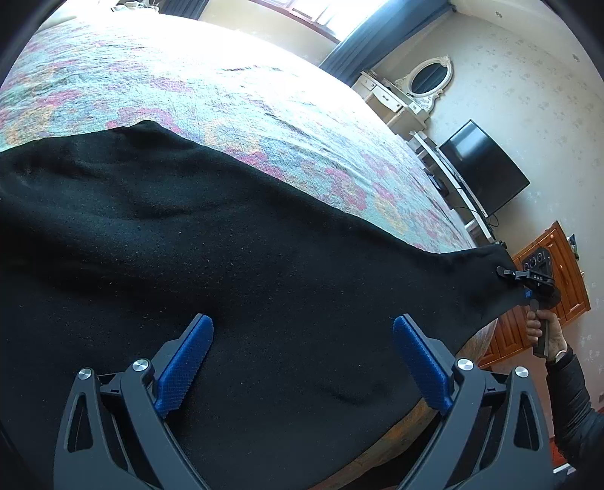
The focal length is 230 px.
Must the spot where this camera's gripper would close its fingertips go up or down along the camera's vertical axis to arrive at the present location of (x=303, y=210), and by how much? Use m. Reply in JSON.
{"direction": "up", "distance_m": 0.067}

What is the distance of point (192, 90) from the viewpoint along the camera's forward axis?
0.239 metres

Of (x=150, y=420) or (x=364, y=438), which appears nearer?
(x=150, y=420)

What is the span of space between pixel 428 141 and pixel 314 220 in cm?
236.5

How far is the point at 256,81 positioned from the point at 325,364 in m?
0.513

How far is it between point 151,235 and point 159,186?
0.036m

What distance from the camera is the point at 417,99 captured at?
2.091 meters

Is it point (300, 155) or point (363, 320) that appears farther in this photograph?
point (300, 155)

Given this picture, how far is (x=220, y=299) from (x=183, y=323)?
2.3 centimetres

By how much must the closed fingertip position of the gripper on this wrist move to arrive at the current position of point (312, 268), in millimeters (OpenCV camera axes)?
(7, -24, 22)

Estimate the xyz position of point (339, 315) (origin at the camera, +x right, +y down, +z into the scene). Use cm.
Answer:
(2.4, 4.2, 14.6)

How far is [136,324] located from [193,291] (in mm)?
34

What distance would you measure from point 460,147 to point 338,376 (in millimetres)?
2275

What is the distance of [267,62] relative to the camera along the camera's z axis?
575 millimetres

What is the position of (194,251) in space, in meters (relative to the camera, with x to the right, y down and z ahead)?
(-0.056, 0.000, 0.111)

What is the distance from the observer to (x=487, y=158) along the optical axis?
4.398 feet

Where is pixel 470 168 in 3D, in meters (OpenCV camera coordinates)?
(1.428, -0.713, 1.494)

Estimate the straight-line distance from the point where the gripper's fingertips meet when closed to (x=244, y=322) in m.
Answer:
0.035

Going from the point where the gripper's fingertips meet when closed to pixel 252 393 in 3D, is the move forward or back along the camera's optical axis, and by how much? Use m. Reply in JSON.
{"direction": "back", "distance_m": 0.038}

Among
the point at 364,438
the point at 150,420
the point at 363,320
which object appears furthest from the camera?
the point at 363,320

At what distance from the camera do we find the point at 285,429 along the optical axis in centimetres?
8.7

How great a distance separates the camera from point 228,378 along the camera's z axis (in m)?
0.092

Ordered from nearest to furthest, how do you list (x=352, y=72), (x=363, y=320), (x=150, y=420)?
(x=150, y=420) → (x=363, y=320) → (x=352, y=72)

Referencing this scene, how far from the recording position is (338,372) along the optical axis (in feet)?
0.397

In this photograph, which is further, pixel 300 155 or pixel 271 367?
pixel 300 155

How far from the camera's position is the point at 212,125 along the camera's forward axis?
8.22 inches

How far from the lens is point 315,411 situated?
99 mm
